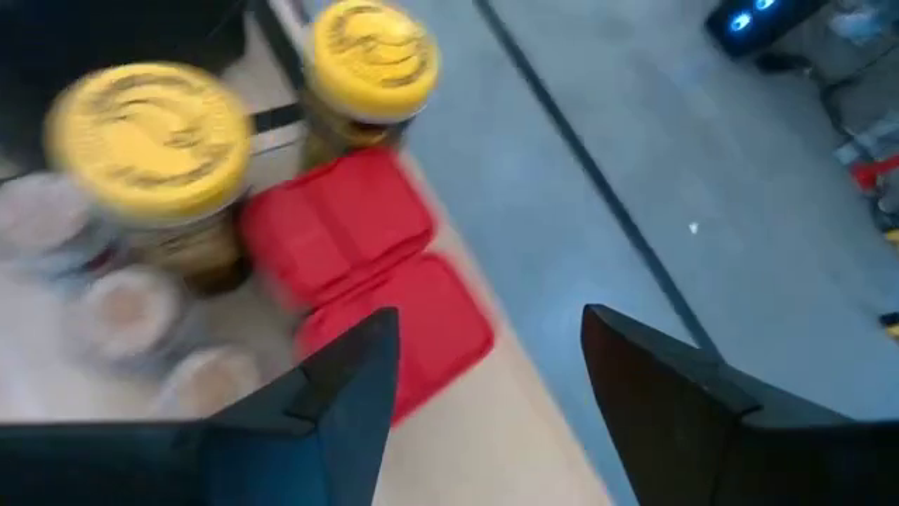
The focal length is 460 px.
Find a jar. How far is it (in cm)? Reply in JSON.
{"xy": [148, 125], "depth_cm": 13.1}
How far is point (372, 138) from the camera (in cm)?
18.0
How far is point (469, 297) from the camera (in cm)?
17.4
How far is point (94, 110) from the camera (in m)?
0.13
